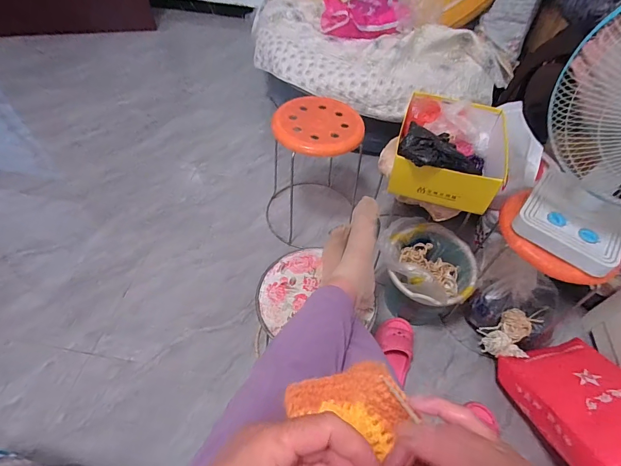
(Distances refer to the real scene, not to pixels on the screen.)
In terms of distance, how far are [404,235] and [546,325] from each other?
19.19 inches

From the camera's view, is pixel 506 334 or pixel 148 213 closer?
pixel 506 334

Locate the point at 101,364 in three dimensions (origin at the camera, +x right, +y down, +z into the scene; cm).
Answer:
(-60.1, 37.8, 104.2)

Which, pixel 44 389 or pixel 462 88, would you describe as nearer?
pixel 44 389

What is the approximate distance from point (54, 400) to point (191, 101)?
5.291ft

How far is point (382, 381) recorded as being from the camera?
0.919 feet

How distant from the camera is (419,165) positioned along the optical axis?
776mm

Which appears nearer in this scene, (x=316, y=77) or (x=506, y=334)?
(x=506, y=334)

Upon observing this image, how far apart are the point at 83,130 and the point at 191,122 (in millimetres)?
496

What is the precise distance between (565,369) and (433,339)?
1.157 feet

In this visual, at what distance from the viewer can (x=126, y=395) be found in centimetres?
99.1

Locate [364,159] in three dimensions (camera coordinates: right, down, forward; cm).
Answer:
(24.9, -33.6, 159.4)

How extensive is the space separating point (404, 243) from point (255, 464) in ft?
3.03

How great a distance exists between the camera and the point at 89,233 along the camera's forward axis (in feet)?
4.38

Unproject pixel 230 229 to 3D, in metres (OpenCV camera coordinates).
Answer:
(-0.310, -0.013, 1.387)

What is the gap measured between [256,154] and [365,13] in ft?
2.84

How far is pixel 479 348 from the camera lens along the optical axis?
41.56 inches

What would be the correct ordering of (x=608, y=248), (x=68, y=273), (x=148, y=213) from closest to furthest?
(x=608, y=248) < (x=68, y=273) < (x=148, y=213)

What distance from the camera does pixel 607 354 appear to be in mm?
1042

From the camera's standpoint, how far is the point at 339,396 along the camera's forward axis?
1.164ft

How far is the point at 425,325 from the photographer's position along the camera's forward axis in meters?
1.14

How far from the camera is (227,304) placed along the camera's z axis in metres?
1.17

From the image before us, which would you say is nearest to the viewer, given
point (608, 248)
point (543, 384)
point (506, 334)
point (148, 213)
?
point (608, 248)
